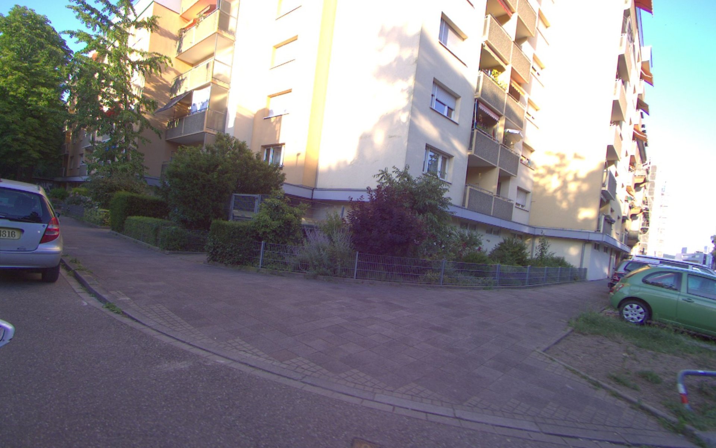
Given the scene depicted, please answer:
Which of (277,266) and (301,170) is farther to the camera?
(301,170)

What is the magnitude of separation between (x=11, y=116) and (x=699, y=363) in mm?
44710

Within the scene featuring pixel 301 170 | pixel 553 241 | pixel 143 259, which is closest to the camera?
pixel 143 259

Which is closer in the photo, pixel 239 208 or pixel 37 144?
pixel 239 208

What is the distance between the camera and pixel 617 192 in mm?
29583

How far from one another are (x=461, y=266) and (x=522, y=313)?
4236 millimetres

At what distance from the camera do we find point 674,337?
7.29 metres

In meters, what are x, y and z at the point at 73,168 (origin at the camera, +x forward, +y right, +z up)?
(39.67, -30.81, 6.77)

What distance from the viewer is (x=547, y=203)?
24680 mm

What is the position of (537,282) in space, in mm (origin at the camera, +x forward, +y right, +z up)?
(14372, 6952, -1834)

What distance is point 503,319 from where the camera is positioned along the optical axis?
739 cm

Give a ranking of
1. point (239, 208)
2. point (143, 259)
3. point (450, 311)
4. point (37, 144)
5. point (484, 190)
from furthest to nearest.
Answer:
point (37, 144)
point (484, 190)
point (239, 208)
point (143, 259)
point (450, 311)

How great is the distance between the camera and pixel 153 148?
2481 cm

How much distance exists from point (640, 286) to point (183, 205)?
1287cm

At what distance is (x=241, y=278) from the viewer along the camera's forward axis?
855cm

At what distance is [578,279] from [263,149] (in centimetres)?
1884

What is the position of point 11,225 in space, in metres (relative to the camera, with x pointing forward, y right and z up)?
(5.57, -5.27, 0.13)

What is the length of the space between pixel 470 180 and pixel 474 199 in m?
2.96

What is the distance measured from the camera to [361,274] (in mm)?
9876

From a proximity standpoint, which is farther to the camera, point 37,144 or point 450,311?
point 37,144

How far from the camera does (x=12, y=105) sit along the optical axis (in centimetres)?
3254

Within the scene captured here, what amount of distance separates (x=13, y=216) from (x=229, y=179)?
22.6ft

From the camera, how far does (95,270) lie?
7.49 m
